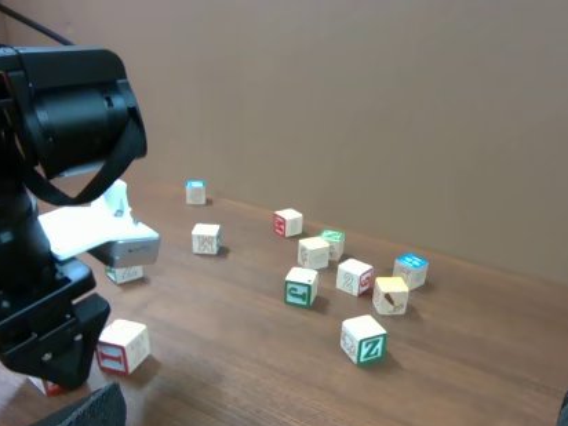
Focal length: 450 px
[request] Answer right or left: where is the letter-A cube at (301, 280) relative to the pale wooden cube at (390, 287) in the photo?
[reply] Left.
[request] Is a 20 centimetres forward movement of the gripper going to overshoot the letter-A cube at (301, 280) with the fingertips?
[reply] Nope.
